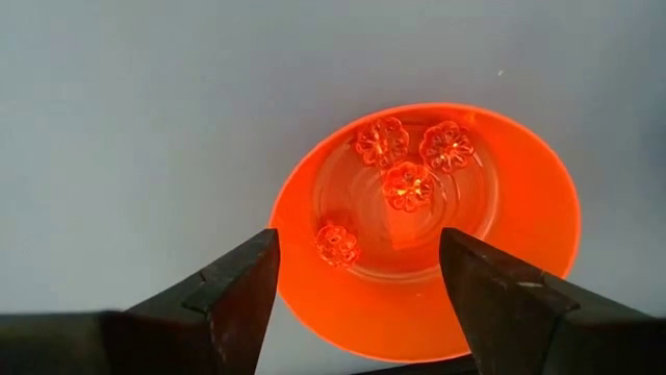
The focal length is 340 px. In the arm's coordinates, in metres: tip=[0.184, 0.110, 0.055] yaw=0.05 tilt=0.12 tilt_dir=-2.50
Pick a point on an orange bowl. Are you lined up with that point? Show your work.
Orange bowl: pixel (406, 313)
Going straight down, the gripper lands at: (365, 173)
Offset right in the image: about 0.025 m
Offset up in the image: about -0.068 m
Image right, in the arm's axes = (cos(yaw), sin(yaw)) = (cos(0.05), sin(0.05)) = (0.999, 0.050)
Image up, in the arm's axes = (-sin(yaw), cos(yaw)) = (-0.050, 0.999)
Move = offset right * image right + offset up * image up = 0.025 * (0.999, 0.050) + (-0.068) * (-0.050, 0.999) = (0.028, -0.067) m
New position = tip + move = (0.184, 0.110) + (0.028, -0.067) = (0.212, 0.043) m
Distance to move = sqrt(0.028^2 + (-0.067)^2) = 0.073 m
Lined up (within 0.02 m)? 0.073 >= 0.02, so no
